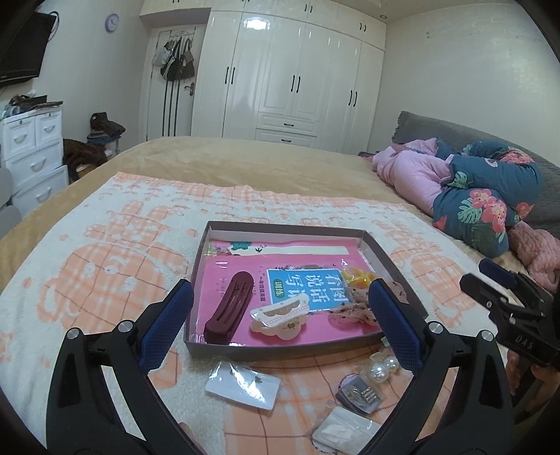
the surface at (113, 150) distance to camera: 5.6 ft
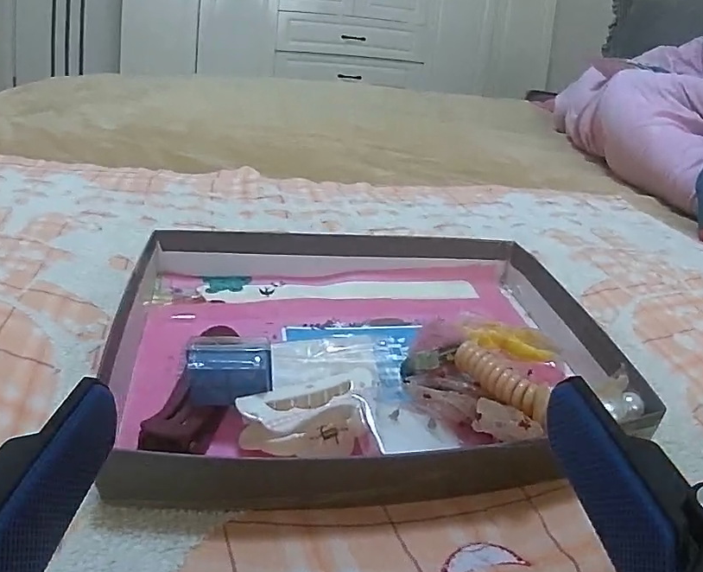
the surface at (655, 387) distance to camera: 1.1 ft
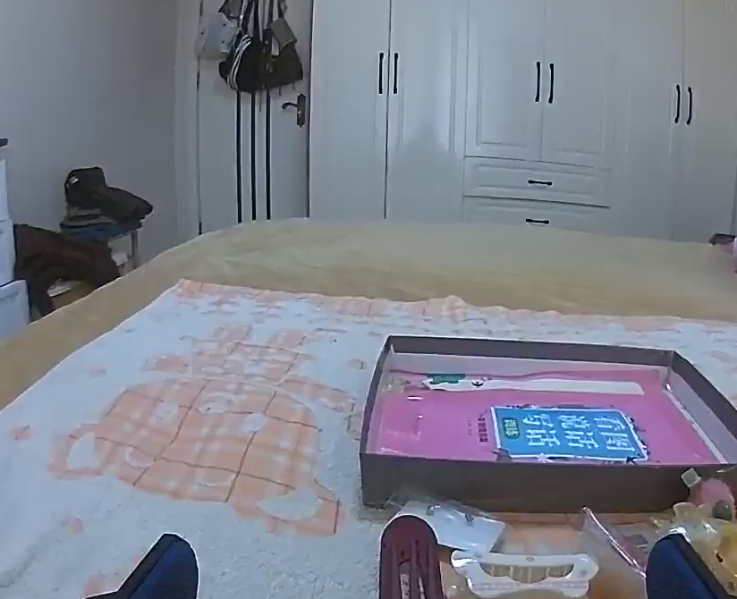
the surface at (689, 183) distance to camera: 8.7 ft
